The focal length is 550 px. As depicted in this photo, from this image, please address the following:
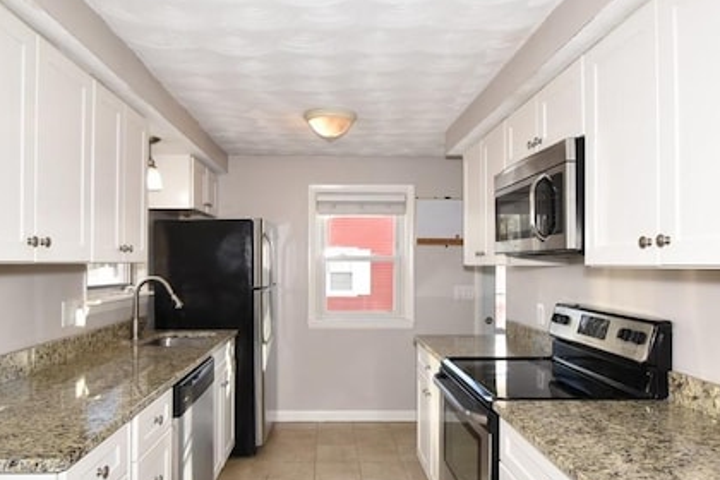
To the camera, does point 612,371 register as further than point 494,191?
No

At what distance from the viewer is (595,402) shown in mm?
1843

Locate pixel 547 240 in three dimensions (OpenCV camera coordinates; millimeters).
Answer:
(727, 6, 2158)

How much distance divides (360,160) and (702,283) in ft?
10.6

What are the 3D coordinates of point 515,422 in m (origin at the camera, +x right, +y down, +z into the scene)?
(0.47, 0.55, 1.64)

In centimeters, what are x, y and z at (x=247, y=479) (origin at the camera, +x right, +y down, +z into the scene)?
(-71, 150, 333)

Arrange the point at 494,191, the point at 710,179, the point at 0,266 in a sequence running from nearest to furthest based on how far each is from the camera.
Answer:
1. the point at 710,179
2. the point at 0,266
3. the point at 494,191

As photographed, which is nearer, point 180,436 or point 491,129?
point 180,436

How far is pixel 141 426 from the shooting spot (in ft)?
6.05

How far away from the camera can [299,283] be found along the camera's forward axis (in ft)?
15.2

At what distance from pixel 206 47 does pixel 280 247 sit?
8.13ft

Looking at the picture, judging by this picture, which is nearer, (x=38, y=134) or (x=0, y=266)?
(x=38, y=134)

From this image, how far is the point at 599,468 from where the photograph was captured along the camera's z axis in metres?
1.25

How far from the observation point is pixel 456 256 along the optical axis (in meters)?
4.74

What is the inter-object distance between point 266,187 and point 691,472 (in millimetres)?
3869

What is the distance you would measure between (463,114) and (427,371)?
1.53 metres

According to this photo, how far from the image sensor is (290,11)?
199 cm

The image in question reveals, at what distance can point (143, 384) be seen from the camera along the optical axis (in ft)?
6.72

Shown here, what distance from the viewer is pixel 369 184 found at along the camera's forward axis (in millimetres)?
4710

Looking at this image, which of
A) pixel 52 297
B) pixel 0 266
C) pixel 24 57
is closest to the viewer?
pixel 24 57

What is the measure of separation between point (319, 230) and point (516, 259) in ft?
7.22

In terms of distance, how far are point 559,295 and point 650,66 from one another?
4.86 ft

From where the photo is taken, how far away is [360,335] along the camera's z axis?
4.66 meters
